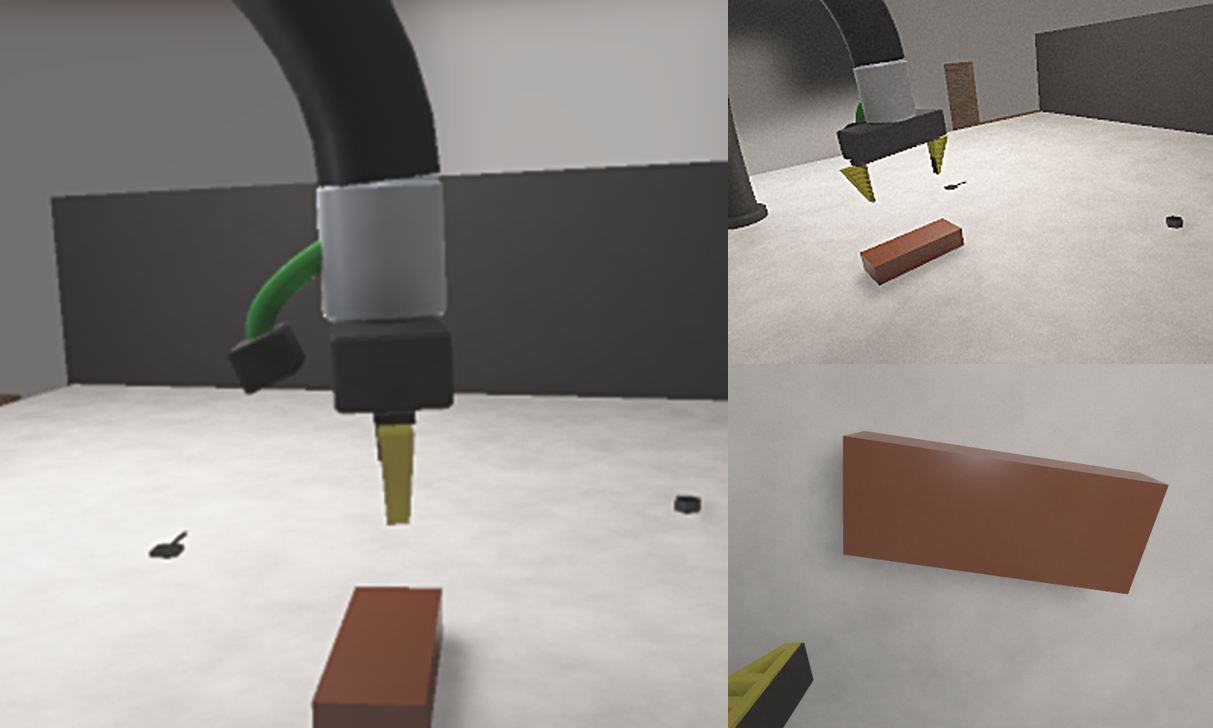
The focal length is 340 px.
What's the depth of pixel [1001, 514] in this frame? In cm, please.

15.0

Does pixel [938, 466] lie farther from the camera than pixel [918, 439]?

Nope.

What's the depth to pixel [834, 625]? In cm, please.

21.0

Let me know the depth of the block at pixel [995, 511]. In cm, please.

15.0

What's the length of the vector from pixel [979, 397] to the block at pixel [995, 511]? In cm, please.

5.6

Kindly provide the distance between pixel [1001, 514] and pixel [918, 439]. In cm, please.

5.6

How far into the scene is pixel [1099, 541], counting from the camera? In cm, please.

15.4

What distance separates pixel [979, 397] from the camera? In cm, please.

15.8

